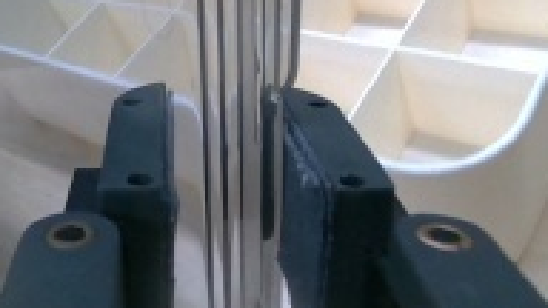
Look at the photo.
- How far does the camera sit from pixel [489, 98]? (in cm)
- 23.1 centimetres
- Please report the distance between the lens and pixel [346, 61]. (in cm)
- 25.3 centimetres
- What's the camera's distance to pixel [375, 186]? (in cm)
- 7.8 centimetres
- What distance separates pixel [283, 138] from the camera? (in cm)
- 9.5 centimetres
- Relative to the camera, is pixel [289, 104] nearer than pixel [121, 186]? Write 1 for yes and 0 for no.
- 0
